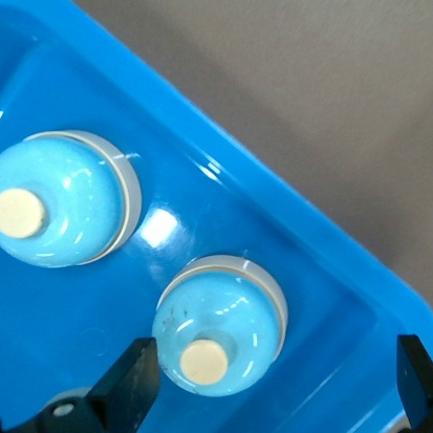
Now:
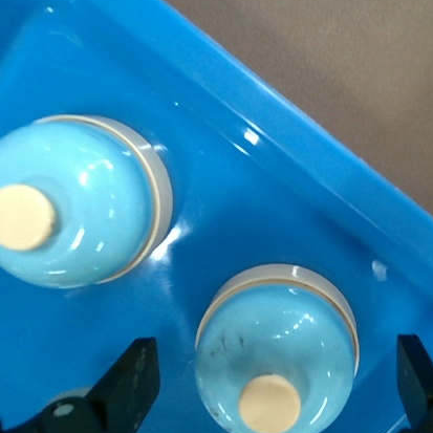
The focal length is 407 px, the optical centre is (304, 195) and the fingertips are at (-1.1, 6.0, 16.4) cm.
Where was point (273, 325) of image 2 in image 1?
[214, 303]
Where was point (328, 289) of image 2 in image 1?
[263, 278]
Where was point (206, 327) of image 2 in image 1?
[162, 301]
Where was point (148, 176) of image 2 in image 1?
[119, 181]
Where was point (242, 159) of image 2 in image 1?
[198, 172]
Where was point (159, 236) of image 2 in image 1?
[130, 228]
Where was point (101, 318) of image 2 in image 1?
[83, 291]
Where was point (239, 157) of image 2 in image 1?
[195, 170]
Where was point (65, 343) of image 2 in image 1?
[53, 311]
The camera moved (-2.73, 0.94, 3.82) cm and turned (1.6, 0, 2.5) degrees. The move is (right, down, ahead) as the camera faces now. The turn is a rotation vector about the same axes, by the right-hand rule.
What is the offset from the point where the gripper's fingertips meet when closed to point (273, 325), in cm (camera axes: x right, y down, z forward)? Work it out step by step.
In image 1: (214, 303)
Lens distortion: small
Without the rotation = (214, 303) rotated by (-1.6, 0, -2.5) degrees = (218, 319)
Shift in x = 218 - 273 = -55 px
Pixels from centre = 218 - 304 = -86 px
Depth = (focal length * move right - pixels from centre * move ahead) / shift = (407 * (-2.73) - (-86) * 3.82) / (-55) = (-1111.11 - (-328.52)) / (-55) = -782.59 / (-55) = 14.2 cm
Right of the camera = (x - centre x) * depth / focal length = (273 - 304) * 14.2 / 407 = -1.1 cm
Down from the camera = (y - centre y) * depth / focal length = (325 - 195) * 14.2 / 407 = 4.5 cm
From the fingertips = (right, down, depth) - fingertips = (-1.1, 4.5, 14.2) - (-1.1, 6.0, 16.4) = (0.0, -1.5, -2.2) cm
Between the fingers? maybe
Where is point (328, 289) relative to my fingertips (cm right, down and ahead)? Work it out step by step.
In image 1: (263, 278)
Lens distortion: small
Without the rotation = (263, 278) rotated by (-1.6, 0, -2.5) degrees = (267, 292)
Shift in x = 267 - 328 = -61 px
Pixels from centre = 267 - 304 = -37 px
Depth = (focal length * move right - pixels from centre * move ahead) / shift = (407 * (-2.73) - (-37) * 3.82) / (-61) = (-1111.11 - (-141.34)) / (-61) = -969.77 / (-61) = 15.9 cm
Right of the camera = (x - centre x) * depth / focal length = (328 - 304) * 15.9 / 407 = 0.9 cm
Down from the camera = (y - centre y) * depth / focal length = (289 - 195) * 15.9 / 407 = 3.7 cm
From the fingertips = (right, down, depth) - fingertips = (0.9, 3.7, 15.9) - (-1.1, 6.0, 16.4) = (2.0, -2.3, -0.5) cm
Between the fingers? no
